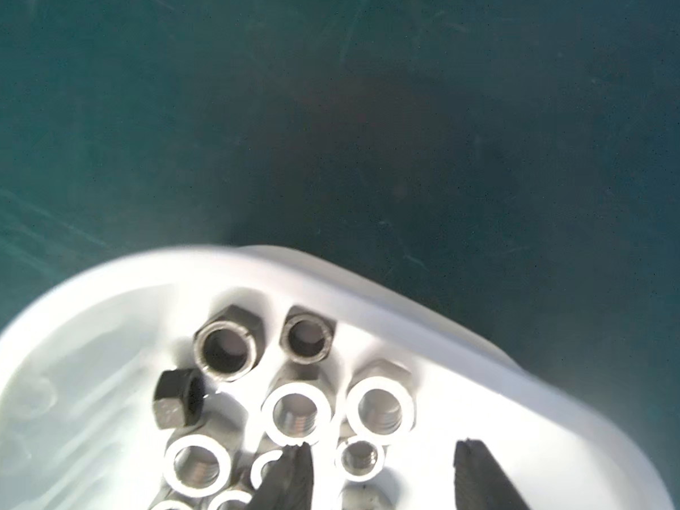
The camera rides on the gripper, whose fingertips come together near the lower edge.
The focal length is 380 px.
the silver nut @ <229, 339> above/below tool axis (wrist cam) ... 5 mm up
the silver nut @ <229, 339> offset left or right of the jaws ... 56 mm left
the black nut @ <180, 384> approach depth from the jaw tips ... 35 mm
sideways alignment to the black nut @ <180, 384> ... 69 mm left
